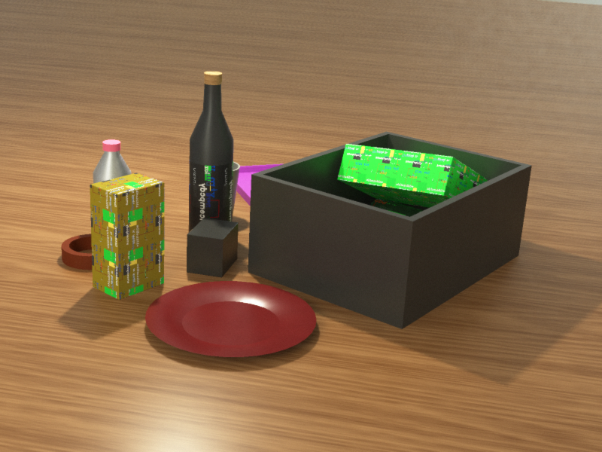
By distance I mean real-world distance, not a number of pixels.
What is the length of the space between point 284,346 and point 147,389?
203mm

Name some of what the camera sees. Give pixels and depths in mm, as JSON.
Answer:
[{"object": "bottle", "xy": [211, 159], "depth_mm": 1567}]

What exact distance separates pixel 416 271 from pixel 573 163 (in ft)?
3.454

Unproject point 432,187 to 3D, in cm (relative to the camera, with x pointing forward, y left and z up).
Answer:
(152.6, -21.7, 6.4)

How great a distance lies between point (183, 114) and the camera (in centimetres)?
251.5

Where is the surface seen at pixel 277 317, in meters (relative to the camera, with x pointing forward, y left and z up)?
(1.369, 0.035, -0.136)

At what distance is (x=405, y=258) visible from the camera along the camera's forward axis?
4.359 feet

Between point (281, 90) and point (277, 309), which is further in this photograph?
point (281, 90)

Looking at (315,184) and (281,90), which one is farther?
(281,90)

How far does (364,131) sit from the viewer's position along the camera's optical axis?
8.014 ft

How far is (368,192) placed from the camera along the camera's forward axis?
1.695m

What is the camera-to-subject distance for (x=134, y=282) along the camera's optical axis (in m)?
1.420

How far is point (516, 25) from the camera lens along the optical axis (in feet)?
14.870

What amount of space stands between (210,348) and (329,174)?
19.19 inches

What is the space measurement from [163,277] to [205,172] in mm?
212

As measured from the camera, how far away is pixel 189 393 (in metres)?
1.163

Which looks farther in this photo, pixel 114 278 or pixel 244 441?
pixel 114 278

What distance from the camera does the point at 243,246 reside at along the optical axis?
5.366 feet
